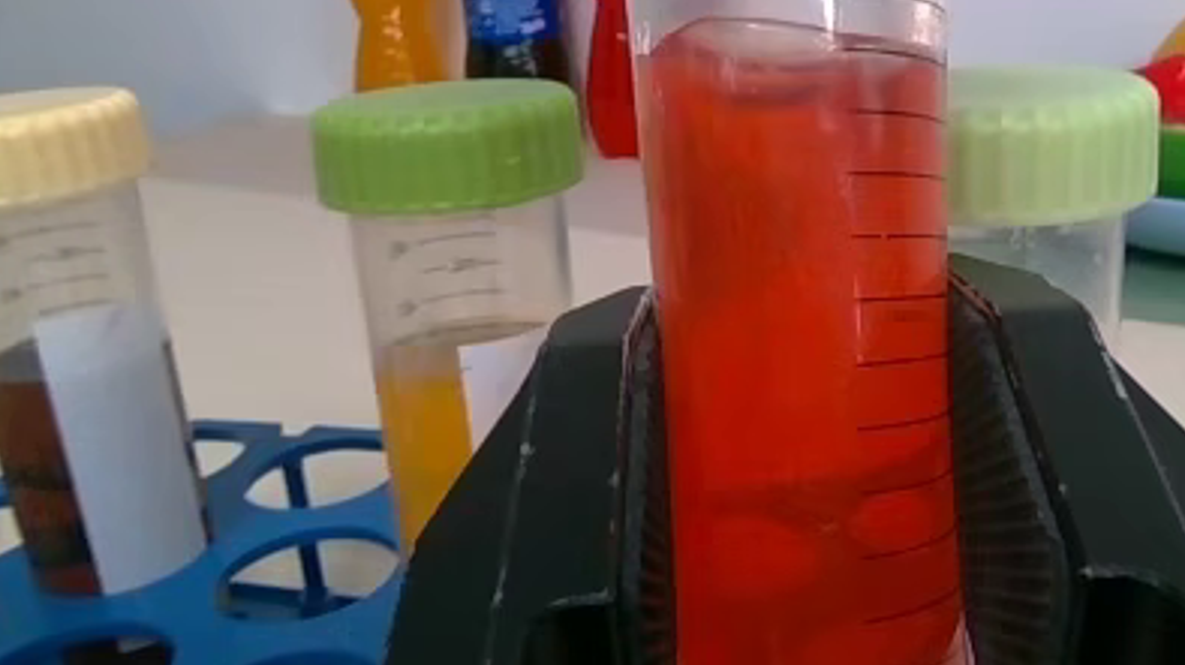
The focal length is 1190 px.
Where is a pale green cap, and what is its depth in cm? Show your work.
Position in the image: (494, 139)
Opposite edges: (317, 160), (577, 134)
Size in the image = √((577 − 317)² + (160 − 134)²) = 261 px
True size ≈ 3.2 cm
Distance from the camera = focal length × true size / size in the image = 1190 × 3.2 / 261 = 14.6 cm
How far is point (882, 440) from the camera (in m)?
0.09
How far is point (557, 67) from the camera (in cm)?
71.7
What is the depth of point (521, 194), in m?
0.15
